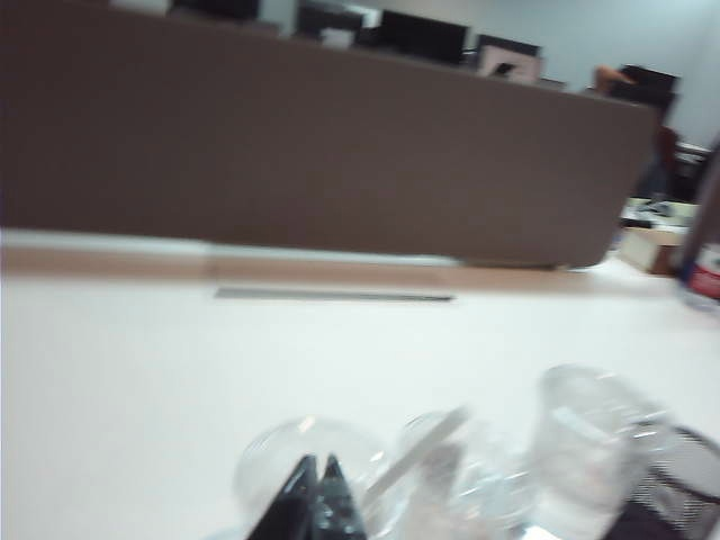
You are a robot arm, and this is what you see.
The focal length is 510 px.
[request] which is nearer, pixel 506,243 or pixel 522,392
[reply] pixel 522,392
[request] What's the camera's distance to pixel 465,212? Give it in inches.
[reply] 36
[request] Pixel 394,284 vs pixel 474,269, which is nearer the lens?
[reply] pixel 394,284
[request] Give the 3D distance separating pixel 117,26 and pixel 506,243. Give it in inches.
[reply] 28
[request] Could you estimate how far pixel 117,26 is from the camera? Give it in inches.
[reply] 25
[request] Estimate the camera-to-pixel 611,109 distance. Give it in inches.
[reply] 35
